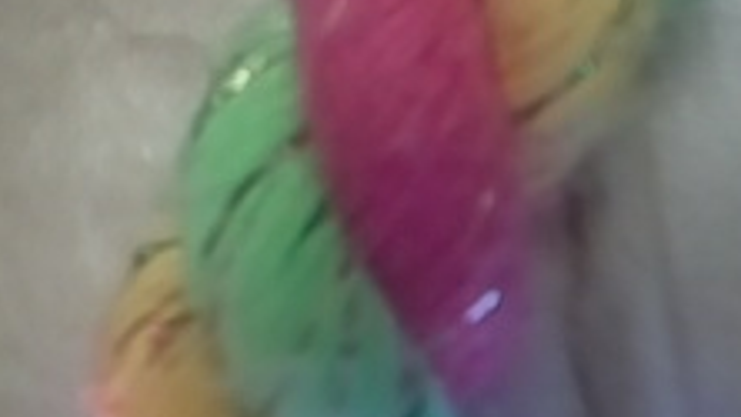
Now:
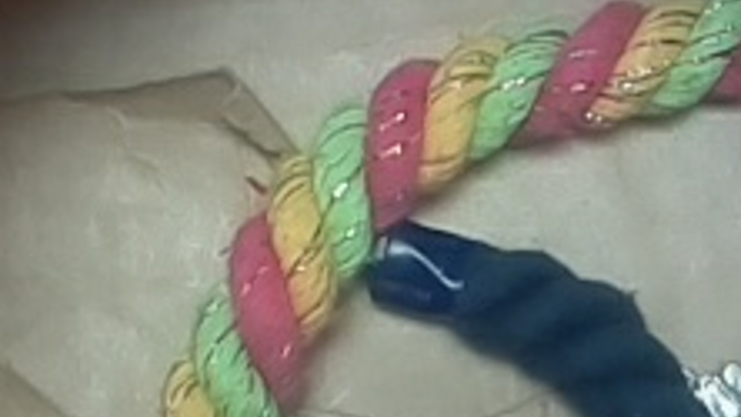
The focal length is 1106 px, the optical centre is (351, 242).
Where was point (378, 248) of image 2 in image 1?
out of view
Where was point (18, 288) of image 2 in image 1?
out of view
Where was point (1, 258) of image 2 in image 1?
out of view
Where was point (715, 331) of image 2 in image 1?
out of view
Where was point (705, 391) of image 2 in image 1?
out of view
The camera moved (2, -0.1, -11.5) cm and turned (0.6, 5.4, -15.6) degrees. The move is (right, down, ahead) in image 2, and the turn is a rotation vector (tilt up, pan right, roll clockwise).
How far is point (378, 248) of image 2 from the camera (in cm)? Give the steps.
In image 1: out of view, so can't triangulate
Depth by eye: about 17.2 cm
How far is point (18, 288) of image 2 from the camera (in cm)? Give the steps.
In image 1: out of view, so can't triangulate
Depth by eye: about 17.8 cm
